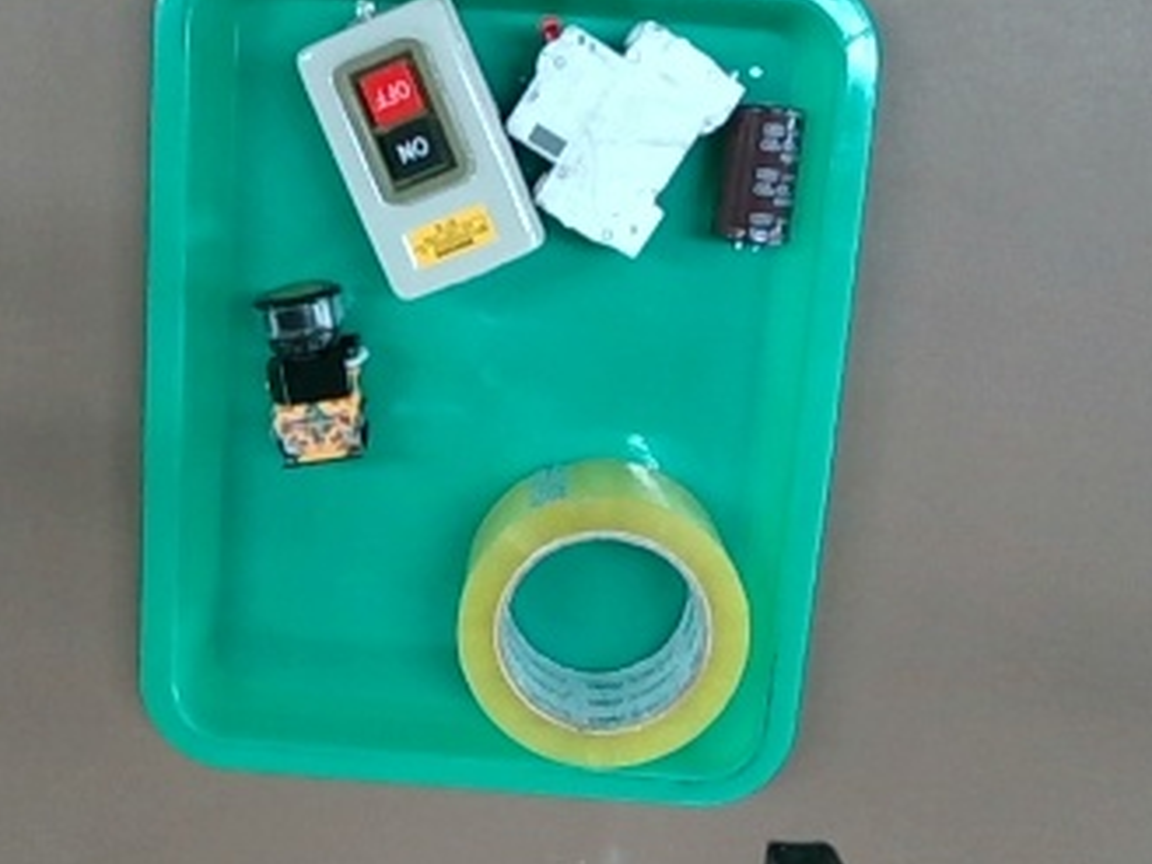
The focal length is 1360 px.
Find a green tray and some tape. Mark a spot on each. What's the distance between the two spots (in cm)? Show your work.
Green tray: pixel (299, 589), depth ≈ 56.4 cm
Tape: pixel (621, 715), depth ≈ 52.8 cm
Offset in the image plane ≈ 13.6 cm
Depth offset = 56.4 - 52.8 = 3.6 cm
Straight-line distance = √(offset in the image plane² + depth offset²) = √(13.6² + 3.6²) = 14.1 cm
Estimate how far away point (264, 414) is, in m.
0.547
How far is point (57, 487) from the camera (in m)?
0.561
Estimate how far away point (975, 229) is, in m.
0.525
